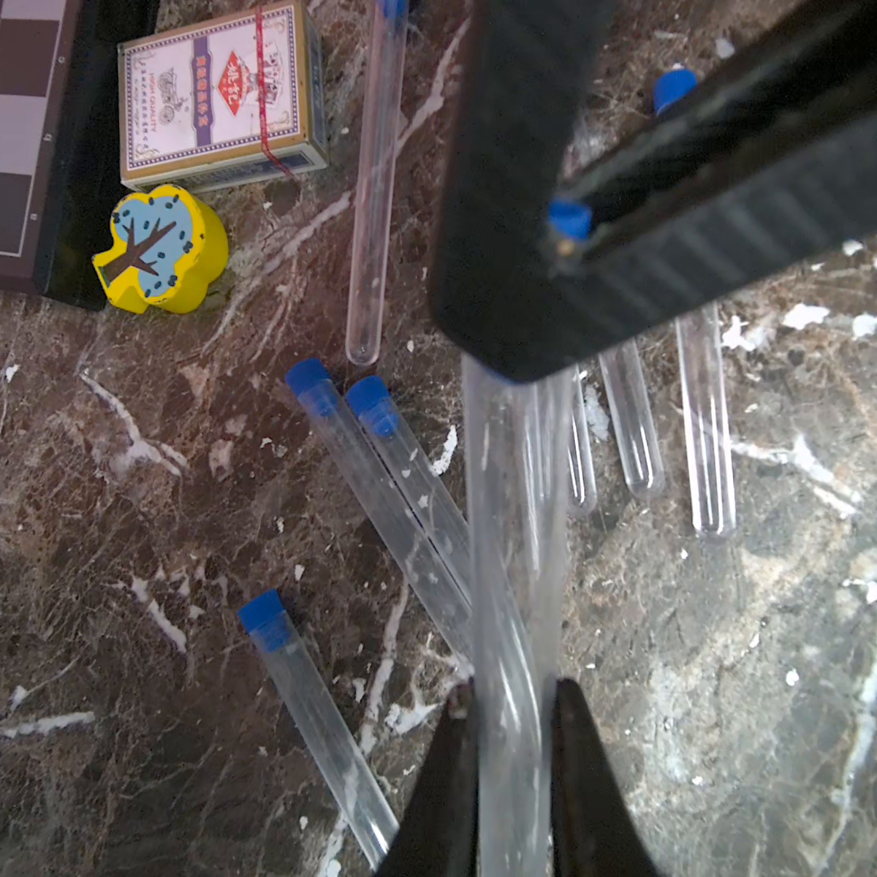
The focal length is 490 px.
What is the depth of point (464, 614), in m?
0.194
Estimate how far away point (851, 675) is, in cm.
17.1
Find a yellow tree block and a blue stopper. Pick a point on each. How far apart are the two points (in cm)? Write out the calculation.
Yellow tree block: at (163, 263), depth ~ 21.1 cm
Blue stopper: at (367, 397), depth ~ 19.5 cm
Gap in the image plane ~ 10.7 cm
Depth gap = 21.1 - 19.5 = 1.6 cm
Straight-line distance = sqrt(gap in the image plane**2 + depth gap**2) = sqrt(10.7**2 + 1.6**2) = 10.8 cm
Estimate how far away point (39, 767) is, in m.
0.224
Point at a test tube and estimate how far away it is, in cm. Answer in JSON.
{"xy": [367, 814], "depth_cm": 19.7}
